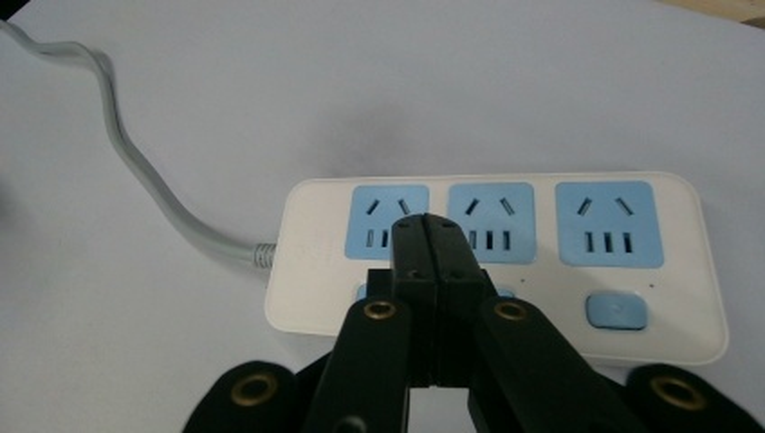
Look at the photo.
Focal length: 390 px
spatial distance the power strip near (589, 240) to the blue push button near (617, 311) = 0.03 metres
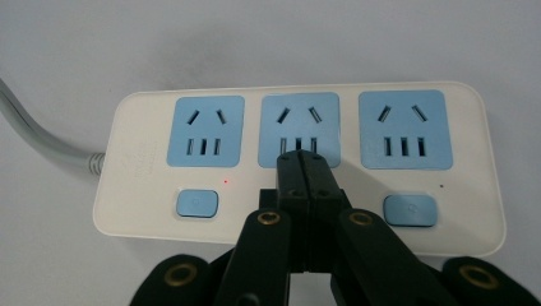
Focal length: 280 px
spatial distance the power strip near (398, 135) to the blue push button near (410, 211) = 0.03 metres
